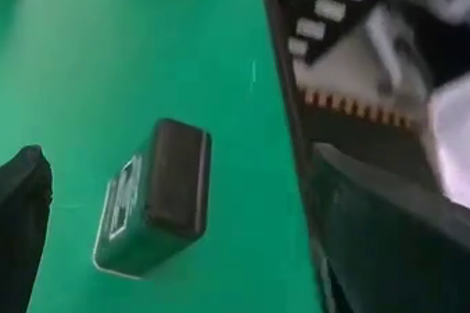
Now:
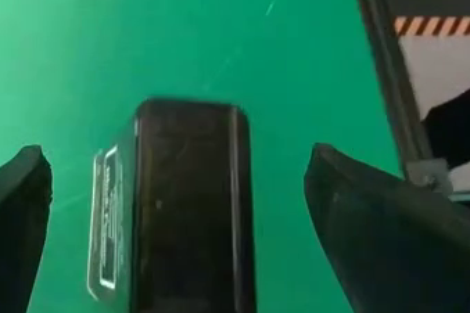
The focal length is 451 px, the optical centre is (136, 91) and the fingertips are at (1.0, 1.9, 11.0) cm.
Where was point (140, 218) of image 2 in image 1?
[151, 175]
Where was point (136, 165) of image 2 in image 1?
[151, 153]
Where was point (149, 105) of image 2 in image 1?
[161, 123]
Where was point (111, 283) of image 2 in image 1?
[122, 227]
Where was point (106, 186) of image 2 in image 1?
[121, 186]
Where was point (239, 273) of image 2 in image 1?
[198, 209]
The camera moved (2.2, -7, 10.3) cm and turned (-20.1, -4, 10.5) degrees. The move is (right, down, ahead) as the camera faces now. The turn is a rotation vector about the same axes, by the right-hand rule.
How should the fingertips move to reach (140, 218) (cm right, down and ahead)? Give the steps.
Match in image 1: (151, 175)
Lens distortion: small
Without the rotation = (151, 175) rotated by (20.1, 4, -10.5) degrees = (183, 9)
Shift in y = 9 - 218 = -209 px
Pixels from centre = 9 - 91 = -82 px
Depth = (focal length × move down - pixels from centre × move ahead) / shift = (451 × (-7) - (-82) × 10.3) / (-209) = (-3157 - (-844.6)) / (-209) = -2312.4 / (-209) = 11.1 cm
Right of the camera = (x - centre x) × depth / focal length = (140 - 136) × 11.1 / 451 = 0.1 cm
Down from the camera = (y - centre y) × depth / focal length = (218 - 91) × 11.1 / 451 = 3.1 cm
Offset = (right, down, depth) - fingertips = (0.1, 3.1, 11.1) - (1.0, 1.9, 11.0) = (-0.9, 1.2, 0.1) cm
Between the fingers? maybe
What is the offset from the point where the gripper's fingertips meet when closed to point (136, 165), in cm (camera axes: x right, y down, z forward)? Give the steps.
Match in image 1: (151, 153)
Lens distortion: small
Without the rotation = (151, 153) rotated by (20.1, 4, -10.5) degrees = (180, -13)
Shift in y = -13 - 165 = -178 px
Pixels from centre = -13 - 91 = -104 px
Depth = (focal length × move down - pixels from centre × move ahead) / shift = (451 × (-7) - (-104) × 10.3) / (-178) = (-3157 - (-1071.2)) / (-178) = -2085.8 / (-178) = 11.7 cm
Right of the camera = (x - centre x) × depth / focal length = (136 - 136) × 11.7 / 451 = 0.0 cm
Down from the camera = (y - centre y) × depth / focal length = (165 - 91) × 11.7 / 451 = 1.9 cm
Offset = (right, down, depth) - fingertips = (0.0, 1.9, 11.7) - (1.0, 1.9, 11.0) = (-1.0, 0.0, 0.7) cm
Between the fingers? maybe
